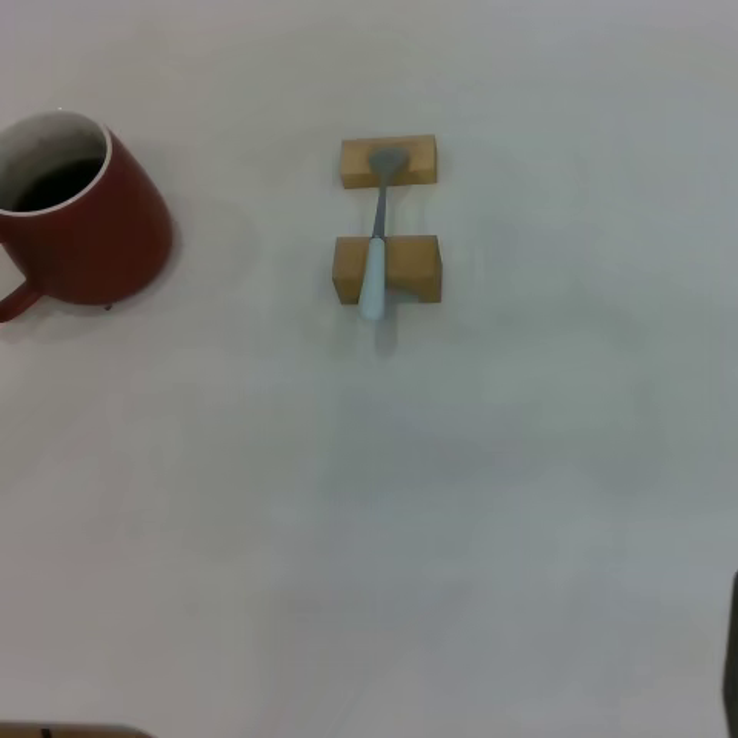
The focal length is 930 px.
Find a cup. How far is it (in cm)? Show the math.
Location: (85, 223)
Opposite edges: (87, 117), (87, 305)
Apparent size = 305 - 117 = 188 px
Physical size: about 10.9 cm
Distance from the camera = focal length * physical size / apparent size = 930 * 10.9 / 188 = 53.9 cm
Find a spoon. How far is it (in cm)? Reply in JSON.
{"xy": [375, 232], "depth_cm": 57.8}
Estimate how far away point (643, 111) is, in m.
0.636
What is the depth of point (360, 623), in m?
0.470
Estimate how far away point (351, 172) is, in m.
0.605
